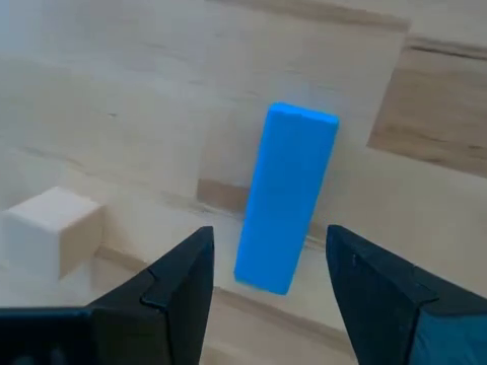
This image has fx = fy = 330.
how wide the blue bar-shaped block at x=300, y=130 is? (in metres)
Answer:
0.024 m.
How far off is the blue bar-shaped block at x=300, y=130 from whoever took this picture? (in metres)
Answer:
0.113 m.
